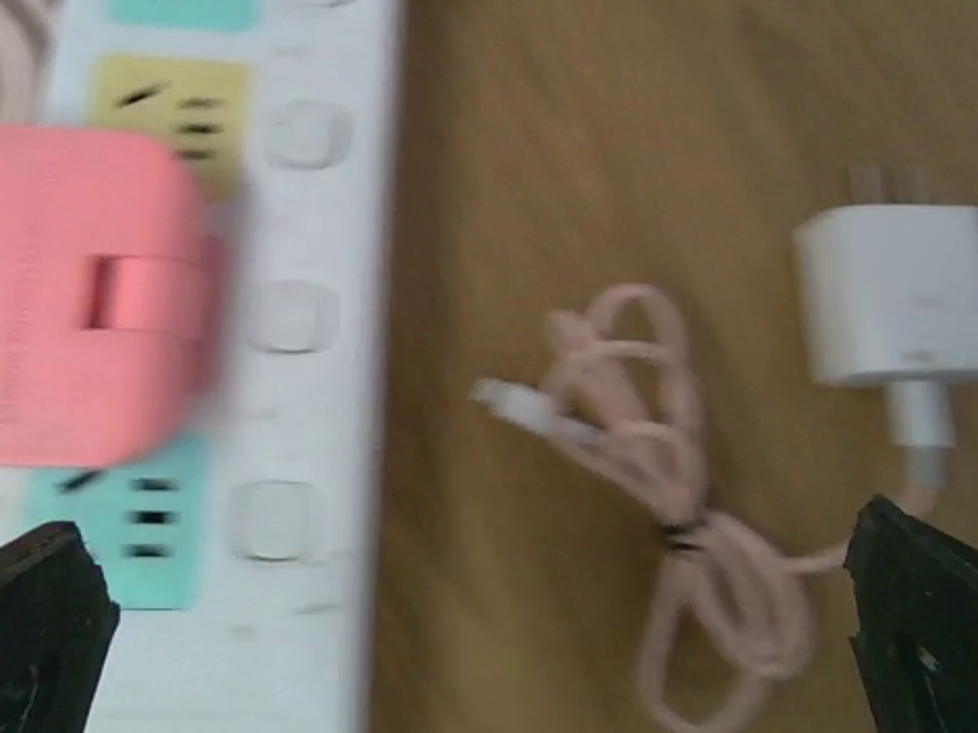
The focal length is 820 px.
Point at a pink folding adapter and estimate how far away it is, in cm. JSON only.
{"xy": [36, 312], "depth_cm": 14.9}
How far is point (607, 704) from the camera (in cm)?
18.8
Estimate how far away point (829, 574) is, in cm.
20.2
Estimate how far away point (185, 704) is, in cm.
15.1
